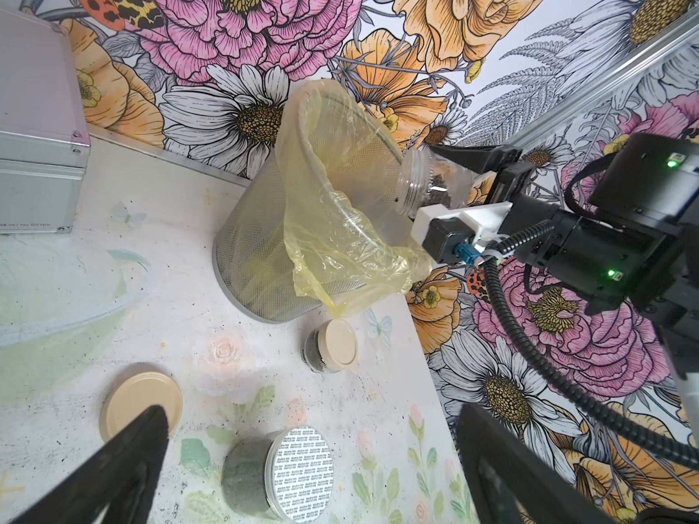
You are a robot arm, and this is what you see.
1. whether point x=389, y=354 is farther from the viewer than the yellow bag located at x=339, y=227
yes
2. how far away is point x=477, y=43 from the yellow bag located at x=339, y=227
47.3 centimeters
3. From where this photo was taken, how far away is point x=590, y=508?
6.5 centimeters
4. Could you estimate how far point x=107, y=179 is from the camera?
40.7 centimeters
5. When you look at this picture and think about how far things are from the camera, which would you say is nearer, point x=361, y=328 or point x=52, y=322?
point x=52, y=322
6. Check if point x=68, y=338 is closer to camera than point x=477, y=43.
yes
